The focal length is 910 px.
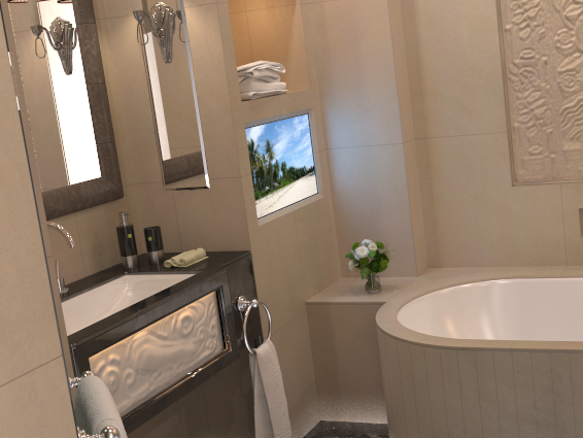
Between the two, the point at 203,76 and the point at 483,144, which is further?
the point at 483,144

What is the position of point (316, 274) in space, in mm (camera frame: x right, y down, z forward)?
(111, 242, 3987)

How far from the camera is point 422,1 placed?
392 cm

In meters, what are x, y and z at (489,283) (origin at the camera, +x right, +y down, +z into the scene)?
(0.85, 0.28, 3.85)

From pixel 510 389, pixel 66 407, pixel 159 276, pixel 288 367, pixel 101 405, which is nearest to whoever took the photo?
pixel 66 407

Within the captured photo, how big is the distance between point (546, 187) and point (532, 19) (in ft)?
2.34

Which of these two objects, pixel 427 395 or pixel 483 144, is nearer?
pixel 427 395

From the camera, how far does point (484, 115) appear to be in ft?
12.8

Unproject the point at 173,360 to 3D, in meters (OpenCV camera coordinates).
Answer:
(-0.38, 0.45, 2.99)

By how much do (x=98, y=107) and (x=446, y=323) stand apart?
1.64m

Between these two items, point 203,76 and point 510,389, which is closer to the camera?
point 510,389

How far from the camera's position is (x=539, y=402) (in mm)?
2944

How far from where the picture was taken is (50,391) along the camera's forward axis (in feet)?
4.36

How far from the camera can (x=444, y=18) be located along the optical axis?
12.8 feet

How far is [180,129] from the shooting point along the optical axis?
352 centimetres

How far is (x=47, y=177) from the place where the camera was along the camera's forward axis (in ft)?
10.6

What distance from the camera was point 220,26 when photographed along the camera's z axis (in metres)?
3.36

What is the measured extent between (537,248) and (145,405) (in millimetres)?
1914

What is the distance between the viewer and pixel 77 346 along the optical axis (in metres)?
2.56

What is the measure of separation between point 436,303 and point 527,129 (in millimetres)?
848

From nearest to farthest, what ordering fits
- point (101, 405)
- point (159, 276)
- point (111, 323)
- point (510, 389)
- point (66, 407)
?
point (66, 407) < point (101, 405) < point (111, 323) < point (510, 389) < point (159, 276)

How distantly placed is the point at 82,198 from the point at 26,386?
2.13 metres

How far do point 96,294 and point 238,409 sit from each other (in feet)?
2.63
